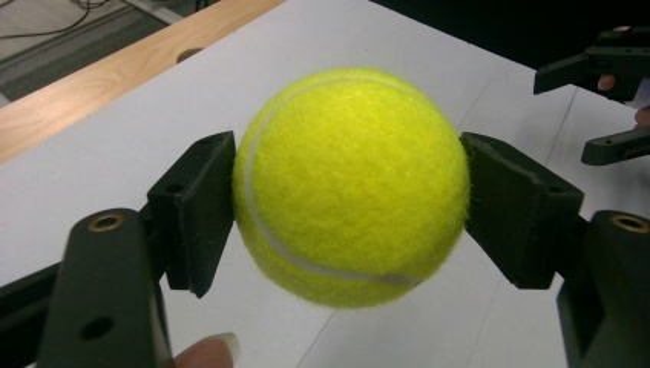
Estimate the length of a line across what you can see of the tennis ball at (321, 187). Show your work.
Real size ~ 6.6 cm
Edge pixels: (233, 187), (468, 187)
Size in the image = 468 - 233 = 235 px
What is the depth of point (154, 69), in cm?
40.6
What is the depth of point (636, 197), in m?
0.328
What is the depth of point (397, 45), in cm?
44.5
